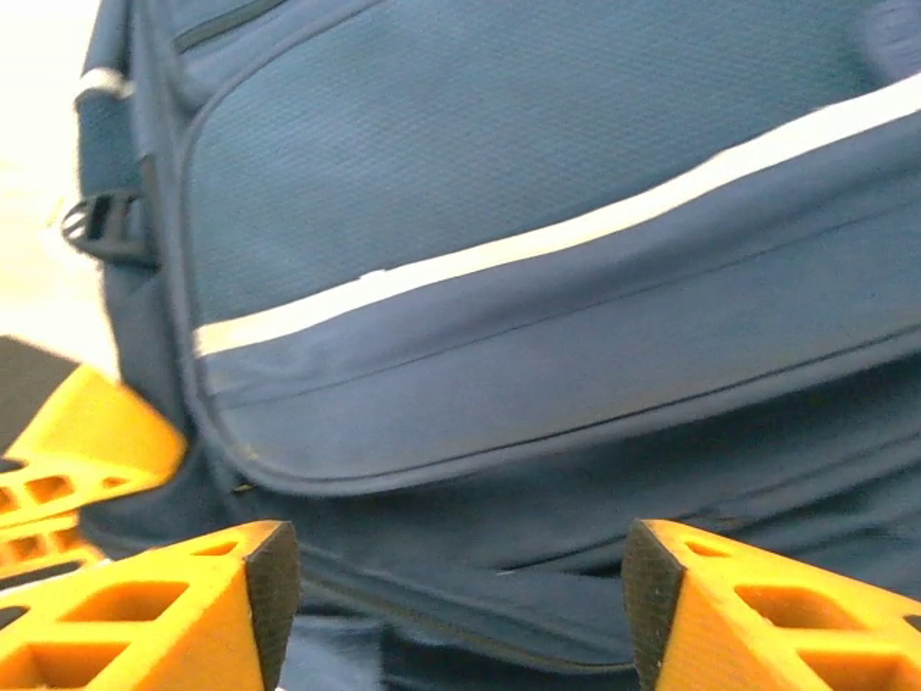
### What's the straight-line gap from fingertip to the dark plastic buckle at (x=94, y=226)?
21.4 cm

